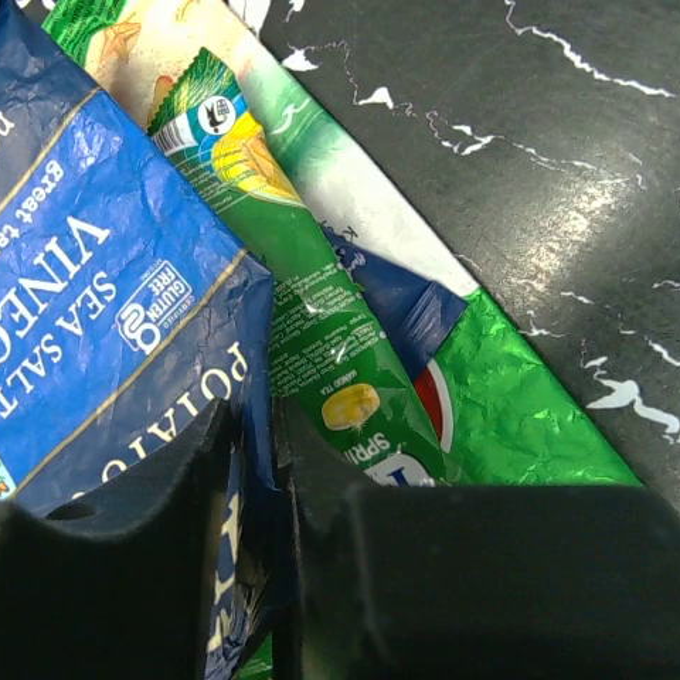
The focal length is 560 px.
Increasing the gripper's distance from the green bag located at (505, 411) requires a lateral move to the left.
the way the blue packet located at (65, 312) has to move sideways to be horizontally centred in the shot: right.
